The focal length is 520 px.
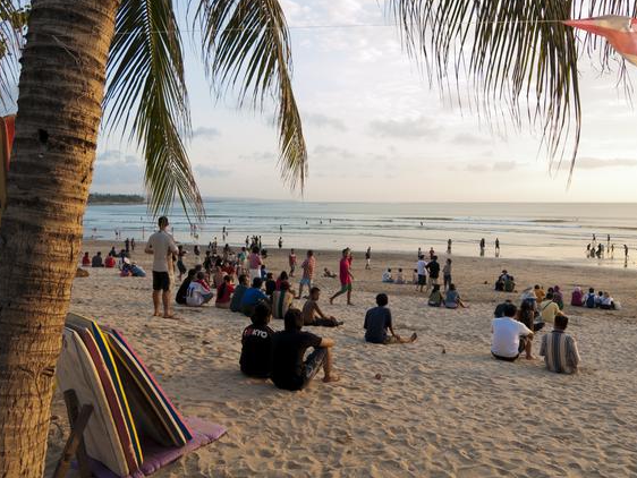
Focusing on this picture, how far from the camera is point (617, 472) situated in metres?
3.85

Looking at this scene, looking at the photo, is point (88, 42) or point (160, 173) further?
point (160, 173)

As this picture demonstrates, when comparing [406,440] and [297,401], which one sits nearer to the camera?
[406,440]

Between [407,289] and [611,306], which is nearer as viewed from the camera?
[611,306]

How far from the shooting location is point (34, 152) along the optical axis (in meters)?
2.14

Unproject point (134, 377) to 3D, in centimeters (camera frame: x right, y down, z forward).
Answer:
(-117, 88, 334)

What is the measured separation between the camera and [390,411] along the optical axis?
4926 millimetres

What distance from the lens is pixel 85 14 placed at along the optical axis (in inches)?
87.1

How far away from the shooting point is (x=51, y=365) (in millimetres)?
2281

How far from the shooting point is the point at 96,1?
7.37 feet

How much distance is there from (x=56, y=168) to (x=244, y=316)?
8.17 m

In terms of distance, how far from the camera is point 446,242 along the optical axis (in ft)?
157

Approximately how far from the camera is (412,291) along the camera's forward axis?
19.4 metres

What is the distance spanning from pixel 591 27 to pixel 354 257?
3134 centimetres

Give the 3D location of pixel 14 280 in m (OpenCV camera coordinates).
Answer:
(-1.23, 0.17, 2.13)

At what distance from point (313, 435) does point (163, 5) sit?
3766 millimetres

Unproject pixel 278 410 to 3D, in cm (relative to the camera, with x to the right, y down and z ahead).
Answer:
(-37, 158, 480)

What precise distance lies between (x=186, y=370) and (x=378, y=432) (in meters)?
2.55

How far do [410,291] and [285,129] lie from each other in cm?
1580

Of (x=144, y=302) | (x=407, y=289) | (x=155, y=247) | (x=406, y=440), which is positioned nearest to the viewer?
(x=406, y=440)

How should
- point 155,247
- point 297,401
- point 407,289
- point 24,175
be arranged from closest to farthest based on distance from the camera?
point 24,175 < point 297,401 < point 155,247 < point 407,289

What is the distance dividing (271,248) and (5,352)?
37.6 m

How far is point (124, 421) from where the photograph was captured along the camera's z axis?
3.22 meters
